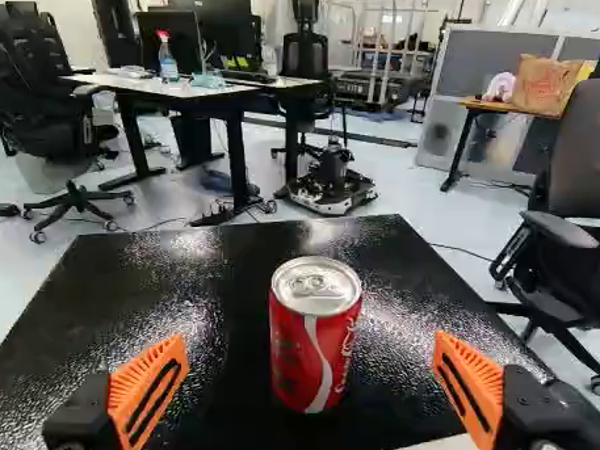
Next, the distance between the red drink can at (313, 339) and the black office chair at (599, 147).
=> 137.2 cm
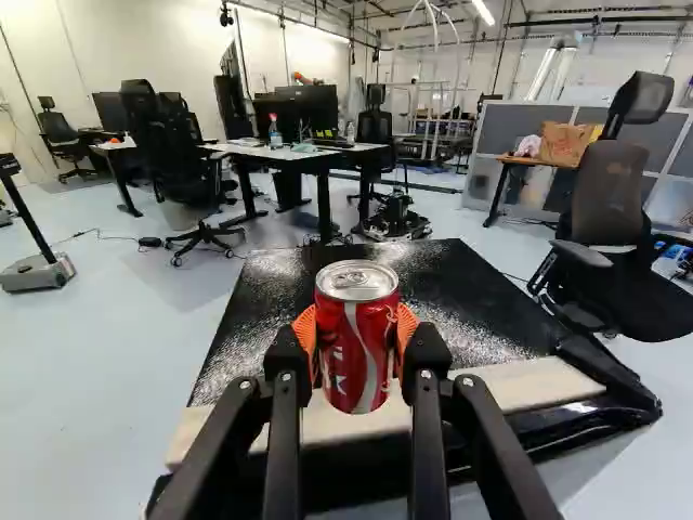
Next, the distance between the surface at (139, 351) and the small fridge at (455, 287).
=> 157.6 cm
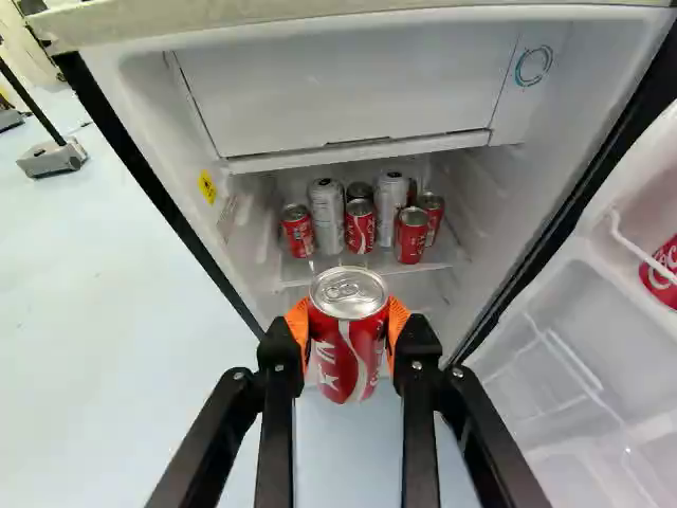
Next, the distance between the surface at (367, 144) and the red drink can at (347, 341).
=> 24.6 cm
